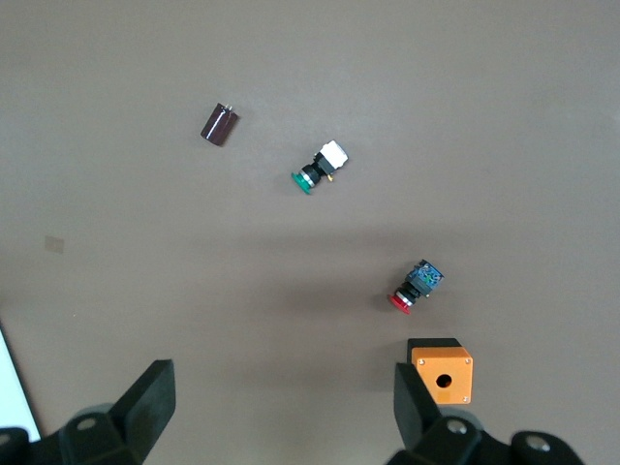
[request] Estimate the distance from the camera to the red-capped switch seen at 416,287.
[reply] 21.2 inches
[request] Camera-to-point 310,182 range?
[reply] 20.3 inches
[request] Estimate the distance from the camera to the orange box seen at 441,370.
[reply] 20.6 inches
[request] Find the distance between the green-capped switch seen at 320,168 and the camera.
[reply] 20.4 inches
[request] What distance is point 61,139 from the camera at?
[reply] 21.4 inches
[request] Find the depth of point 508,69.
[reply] 20.1 inches
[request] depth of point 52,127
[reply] 21.3 inches
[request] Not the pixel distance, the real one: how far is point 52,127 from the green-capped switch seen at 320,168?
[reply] 15.5 inches
